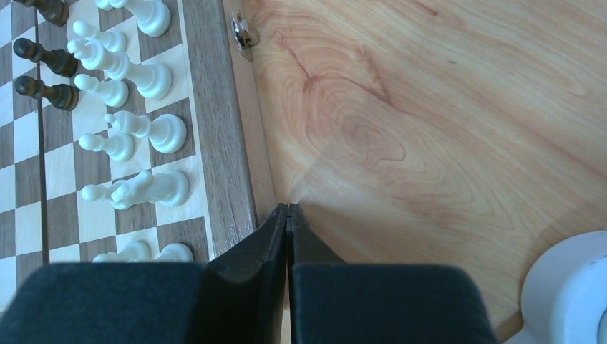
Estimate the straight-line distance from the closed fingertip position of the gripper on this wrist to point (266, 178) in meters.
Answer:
0.021

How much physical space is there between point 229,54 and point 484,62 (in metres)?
0.115

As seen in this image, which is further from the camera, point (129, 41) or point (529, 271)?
point (129, 41)

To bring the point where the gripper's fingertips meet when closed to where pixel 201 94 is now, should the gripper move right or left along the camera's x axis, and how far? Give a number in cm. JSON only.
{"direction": "left", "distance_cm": 4.3}

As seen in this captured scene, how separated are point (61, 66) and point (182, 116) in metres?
0.100

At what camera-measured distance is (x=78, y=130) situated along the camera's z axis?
184mm

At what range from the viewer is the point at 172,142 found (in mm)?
153

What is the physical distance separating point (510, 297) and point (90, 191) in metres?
0.199

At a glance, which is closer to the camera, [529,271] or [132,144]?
[529,271]

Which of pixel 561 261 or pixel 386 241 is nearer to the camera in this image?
pixel 561 261

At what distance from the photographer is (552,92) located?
120 millimetres

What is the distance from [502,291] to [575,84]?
3.33 inches

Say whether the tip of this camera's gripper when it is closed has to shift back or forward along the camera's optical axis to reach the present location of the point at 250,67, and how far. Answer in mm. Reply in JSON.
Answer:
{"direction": "forward", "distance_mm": 20}

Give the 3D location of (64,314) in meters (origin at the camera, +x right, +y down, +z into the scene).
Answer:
(-0.023, 0.014, 0.030)

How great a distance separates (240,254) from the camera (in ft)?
0.275

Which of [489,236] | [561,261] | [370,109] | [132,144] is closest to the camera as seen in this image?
[561,261]

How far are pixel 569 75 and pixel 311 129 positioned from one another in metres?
0.107

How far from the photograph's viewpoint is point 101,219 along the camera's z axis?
0.565 feet

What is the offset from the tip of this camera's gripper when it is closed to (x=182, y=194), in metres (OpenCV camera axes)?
(-0.052, -0.008, 0.001)

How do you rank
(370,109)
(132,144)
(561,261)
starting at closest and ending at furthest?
1. (561,261)
2. (370,109)
3. (132,144)

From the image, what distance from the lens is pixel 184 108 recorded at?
15.7cm

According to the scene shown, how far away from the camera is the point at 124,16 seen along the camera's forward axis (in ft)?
0.603

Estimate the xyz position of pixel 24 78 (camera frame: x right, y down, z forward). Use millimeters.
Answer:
(-156, -52, 173)

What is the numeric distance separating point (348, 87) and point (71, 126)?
0.168 metres

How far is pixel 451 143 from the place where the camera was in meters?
0.132

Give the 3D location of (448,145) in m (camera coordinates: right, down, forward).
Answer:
(0.064, -0.011, 0.132)

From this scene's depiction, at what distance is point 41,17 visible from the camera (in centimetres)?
21.3
